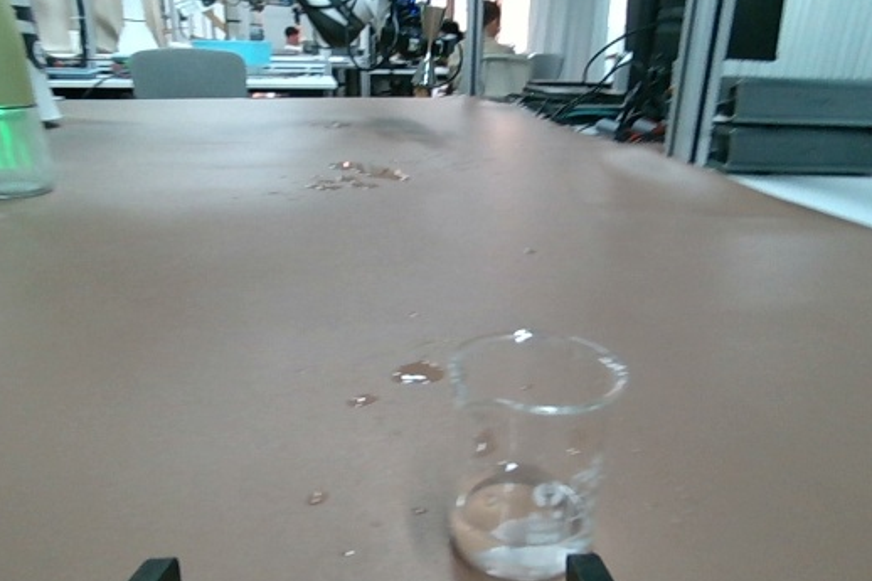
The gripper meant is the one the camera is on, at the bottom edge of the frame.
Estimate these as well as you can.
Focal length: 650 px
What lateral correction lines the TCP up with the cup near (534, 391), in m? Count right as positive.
0.047
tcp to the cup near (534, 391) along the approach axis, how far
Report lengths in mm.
45
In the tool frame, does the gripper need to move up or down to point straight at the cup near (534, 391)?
up
